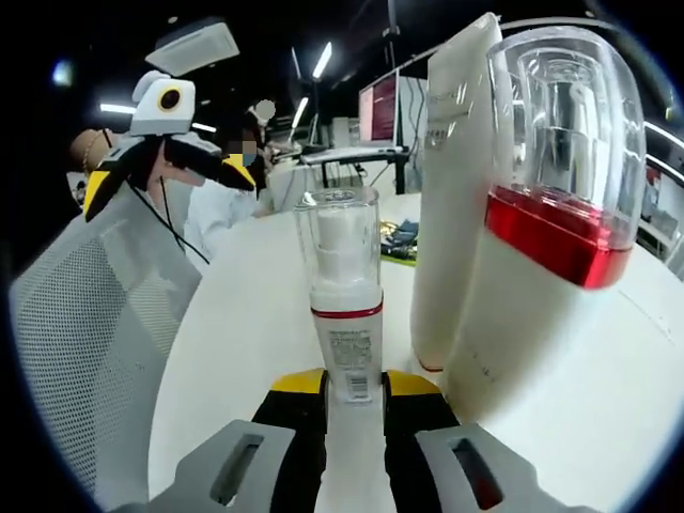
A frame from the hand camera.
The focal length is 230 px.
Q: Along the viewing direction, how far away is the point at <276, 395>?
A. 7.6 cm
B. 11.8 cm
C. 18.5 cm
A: A. 7.6 cm
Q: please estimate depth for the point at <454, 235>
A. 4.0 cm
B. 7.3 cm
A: B. 7.3 cm
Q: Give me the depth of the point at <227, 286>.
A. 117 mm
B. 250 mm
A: B. 250 mm
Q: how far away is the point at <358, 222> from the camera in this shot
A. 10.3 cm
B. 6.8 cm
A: B. 6.8 cm
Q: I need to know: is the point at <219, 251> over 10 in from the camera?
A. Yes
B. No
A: A. Yes
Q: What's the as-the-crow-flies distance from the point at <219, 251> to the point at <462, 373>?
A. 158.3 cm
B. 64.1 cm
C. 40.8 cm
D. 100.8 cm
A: C. 40.8 cm
